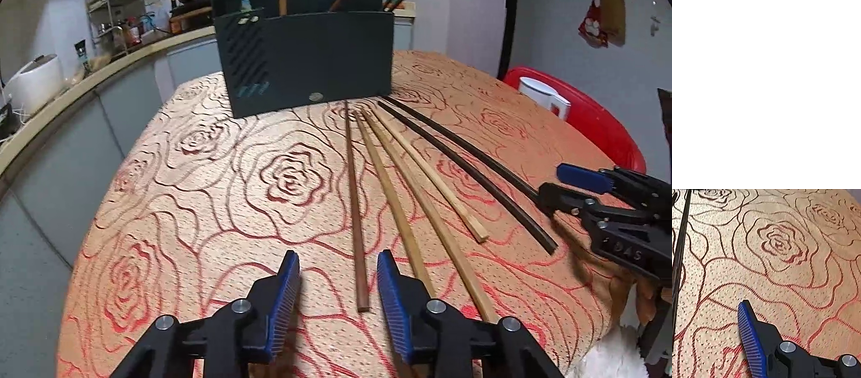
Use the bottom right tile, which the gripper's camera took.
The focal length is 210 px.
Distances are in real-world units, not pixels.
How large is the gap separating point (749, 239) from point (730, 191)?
0.425 ft

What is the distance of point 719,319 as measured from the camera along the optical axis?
0.455 feet

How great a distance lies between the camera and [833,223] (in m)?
0.285

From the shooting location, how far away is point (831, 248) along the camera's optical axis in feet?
0.772

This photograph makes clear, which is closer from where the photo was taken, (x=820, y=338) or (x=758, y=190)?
(x=820, y=338)

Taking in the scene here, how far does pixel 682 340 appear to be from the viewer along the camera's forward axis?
121 millimetres

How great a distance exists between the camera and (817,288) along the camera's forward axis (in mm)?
183

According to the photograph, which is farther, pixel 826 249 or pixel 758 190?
pixel 758 190

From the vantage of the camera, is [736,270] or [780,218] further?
[780,218]

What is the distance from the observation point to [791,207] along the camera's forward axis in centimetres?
29.2

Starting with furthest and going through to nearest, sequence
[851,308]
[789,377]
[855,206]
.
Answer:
[855,206] → [851,308] → [789,377]

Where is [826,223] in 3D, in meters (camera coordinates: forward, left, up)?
(0.279, -0.087, 0.078)

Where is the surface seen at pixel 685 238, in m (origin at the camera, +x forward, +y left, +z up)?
(0.191, 0.077, 0.043)

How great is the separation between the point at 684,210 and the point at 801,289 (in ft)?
0.533

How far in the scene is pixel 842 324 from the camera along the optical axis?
0.525 ft

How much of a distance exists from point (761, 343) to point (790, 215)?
0.706ft

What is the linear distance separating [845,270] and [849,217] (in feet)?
0.496

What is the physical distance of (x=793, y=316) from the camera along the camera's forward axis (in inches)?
6.11

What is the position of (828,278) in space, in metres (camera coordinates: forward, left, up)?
(0.195, -0.059, 0.003)

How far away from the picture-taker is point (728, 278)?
0.167 metres

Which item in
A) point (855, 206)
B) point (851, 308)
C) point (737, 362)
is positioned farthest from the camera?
point (855, 206)
